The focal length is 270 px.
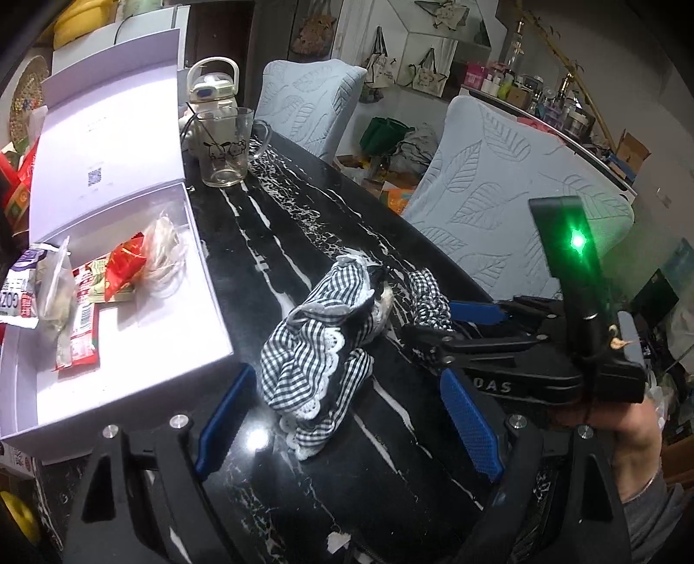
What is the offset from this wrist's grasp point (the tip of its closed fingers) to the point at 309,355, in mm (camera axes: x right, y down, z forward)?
(-19, -1, 10)

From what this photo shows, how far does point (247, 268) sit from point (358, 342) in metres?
0.135

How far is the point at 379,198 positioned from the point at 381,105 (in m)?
1.039

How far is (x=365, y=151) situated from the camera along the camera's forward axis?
193.5 cm

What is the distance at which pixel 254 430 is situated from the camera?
0.493ft

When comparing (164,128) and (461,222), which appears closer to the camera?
(164,128)

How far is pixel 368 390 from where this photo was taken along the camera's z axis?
18.4 centimetres

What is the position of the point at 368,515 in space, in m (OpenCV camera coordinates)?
(0.014, 0.139, 0.123)

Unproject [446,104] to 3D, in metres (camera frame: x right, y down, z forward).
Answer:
(0.761, -1.416, 1.528)

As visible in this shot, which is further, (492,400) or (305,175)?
(305,175)

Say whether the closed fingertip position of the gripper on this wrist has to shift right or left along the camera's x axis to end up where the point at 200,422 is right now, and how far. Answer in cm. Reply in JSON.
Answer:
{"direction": "left", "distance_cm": 4.6}

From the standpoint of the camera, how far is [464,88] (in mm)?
1135

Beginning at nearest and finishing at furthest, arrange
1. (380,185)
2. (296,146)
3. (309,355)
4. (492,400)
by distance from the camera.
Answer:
1. (492,400)
2. (309,355)
3. (296,146)
4. (380,185)

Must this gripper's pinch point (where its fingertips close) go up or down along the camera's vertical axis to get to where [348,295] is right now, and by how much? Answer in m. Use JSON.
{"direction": "up", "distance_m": 0.033}

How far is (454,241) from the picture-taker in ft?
1.647

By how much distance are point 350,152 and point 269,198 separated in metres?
1.996

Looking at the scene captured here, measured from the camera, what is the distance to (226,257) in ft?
0.811

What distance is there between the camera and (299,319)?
14.6cm

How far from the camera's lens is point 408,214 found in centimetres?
57.0

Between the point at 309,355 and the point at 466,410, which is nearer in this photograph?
the point at 466,410

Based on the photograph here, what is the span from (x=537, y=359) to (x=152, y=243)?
287mm

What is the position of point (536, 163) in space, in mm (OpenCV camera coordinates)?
(379, -257, 380)

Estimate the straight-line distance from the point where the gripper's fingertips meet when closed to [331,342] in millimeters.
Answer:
12

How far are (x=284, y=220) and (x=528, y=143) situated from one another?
0.508m

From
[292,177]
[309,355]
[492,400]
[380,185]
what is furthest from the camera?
[380,185]

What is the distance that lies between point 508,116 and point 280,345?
5.247ft

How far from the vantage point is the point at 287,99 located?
0.565 metres
